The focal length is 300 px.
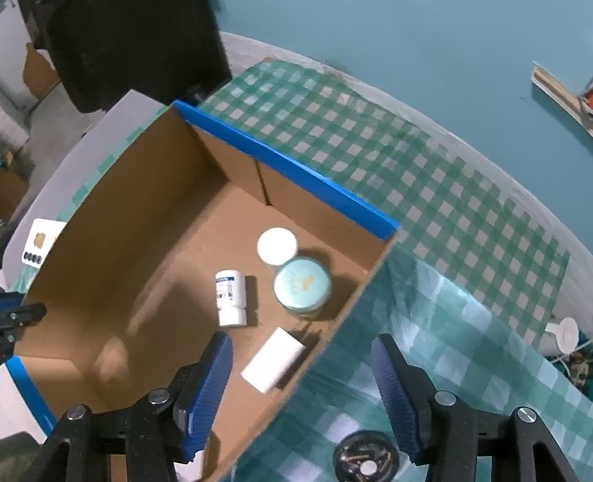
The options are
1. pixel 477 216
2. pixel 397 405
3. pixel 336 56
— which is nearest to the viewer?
pixel 397 405

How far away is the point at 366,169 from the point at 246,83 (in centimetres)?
48.3

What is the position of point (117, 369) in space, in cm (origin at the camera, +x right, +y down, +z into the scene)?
(-19.7, 13.5, 25.7)

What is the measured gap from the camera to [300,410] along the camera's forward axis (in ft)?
0.78

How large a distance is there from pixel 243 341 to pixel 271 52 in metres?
0.96

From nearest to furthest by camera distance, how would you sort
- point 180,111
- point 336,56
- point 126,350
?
point 180,111 → point 126,350 → point 336,56

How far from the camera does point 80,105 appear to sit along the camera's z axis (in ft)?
2.78

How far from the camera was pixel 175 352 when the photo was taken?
0.860 feet

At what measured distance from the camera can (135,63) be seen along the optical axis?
0.75 meters

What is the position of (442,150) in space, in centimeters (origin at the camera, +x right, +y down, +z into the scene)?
(38.2, -24.7, 69.2)

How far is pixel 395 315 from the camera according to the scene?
26.4 centimetres

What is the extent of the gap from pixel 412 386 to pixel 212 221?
0.890 ft

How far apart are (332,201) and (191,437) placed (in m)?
0.17

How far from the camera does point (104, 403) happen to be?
24.2 centimetres

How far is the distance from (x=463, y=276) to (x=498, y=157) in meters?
0.33

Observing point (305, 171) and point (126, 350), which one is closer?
point (305, 171)

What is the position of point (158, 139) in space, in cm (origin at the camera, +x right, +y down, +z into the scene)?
(-12.8, -9.7, 24.4)

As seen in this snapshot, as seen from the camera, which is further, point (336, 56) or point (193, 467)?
point (336, 56)

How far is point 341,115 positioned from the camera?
77.5cm

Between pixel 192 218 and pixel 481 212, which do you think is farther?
pixel 481 212

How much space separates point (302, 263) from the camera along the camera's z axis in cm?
22.2

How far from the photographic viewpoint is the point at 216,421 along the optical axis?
0.24 metres

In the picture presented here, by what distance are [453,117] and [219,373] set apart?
77.5 cm
